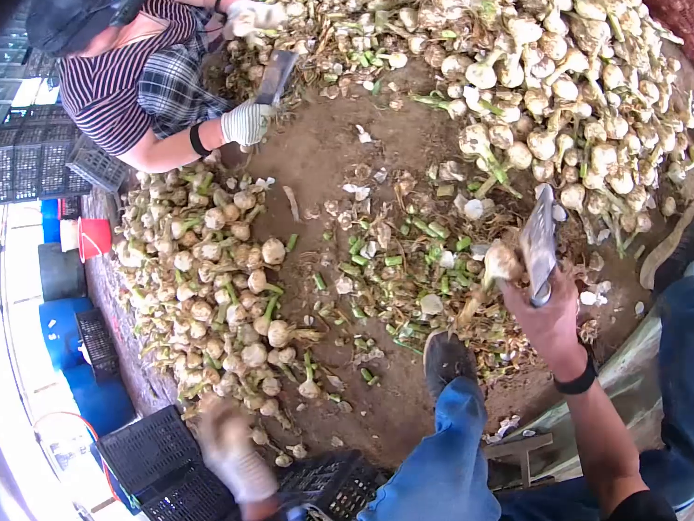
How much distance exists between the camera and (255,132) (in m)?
0.52

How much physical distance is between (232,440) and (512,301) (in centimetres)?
38.6

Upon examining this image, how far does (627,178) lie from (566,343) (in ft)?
1.11

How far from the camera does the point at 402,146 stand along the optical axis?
1.708 feet

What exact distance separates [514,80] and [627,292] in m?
0.48

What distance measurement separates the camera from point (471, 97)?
15.56 inches

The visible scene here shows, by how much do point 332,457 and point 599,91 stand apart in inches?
41.29

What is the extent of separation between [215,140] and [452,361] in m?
0.65

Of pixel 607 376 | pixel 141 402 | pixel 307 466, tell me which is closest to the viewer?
pixel 607 376

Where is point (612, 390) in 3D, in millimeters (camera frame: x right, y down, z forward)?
(599, 304, 386)

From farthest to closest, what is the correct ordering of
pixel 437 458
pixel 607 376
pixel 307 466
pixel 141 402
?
pixel 141 402 → pixel 307 466 → pixel 607 376 → pixel 437 458

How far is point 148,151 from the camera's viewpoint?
489 mm

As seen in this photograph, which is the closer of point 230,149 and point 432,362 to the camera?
point 432,362

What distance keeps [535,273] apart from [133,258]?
37.88 inches

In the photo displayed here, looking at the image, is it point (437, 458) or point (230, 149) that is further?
point (230, 149)

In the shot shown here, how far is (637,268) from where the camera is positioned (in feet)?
1.15

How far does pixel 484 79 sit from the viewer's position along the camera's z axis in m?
0.36

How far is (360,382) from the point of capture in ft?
2.04

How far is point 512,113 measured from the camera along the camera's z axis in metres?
0.38

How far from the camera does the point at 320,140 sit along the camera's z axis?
1.937 feet

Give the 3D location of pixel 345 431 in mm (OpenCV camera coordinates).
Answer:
(-13, 457, 669)

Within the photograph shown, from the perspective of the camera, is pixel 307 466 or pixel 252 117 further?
pixel 307 466

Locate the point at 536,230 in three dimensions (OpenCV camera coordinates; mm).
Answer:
(150, -24, 191)
